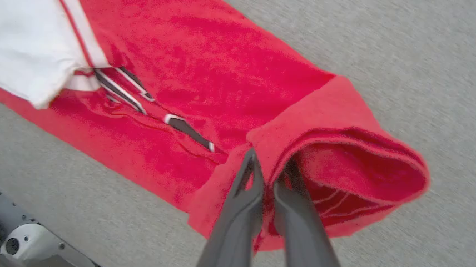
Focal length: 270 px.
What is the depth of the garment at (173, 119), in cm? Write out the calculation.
True span ≈ 15.2 cm
Edge pixels: (136, 183), (237, 12)
Apparent span = sqrt((237 - 136)^2 + (183 - 12)^2) = 199 px
Distance = focal length * true span / apparent span = 270 * 15.2 / 199 = 20.6 cm
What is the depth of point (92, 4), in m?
0.209
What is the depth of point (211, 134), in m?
0.199
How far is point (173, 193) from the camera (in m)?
0.203
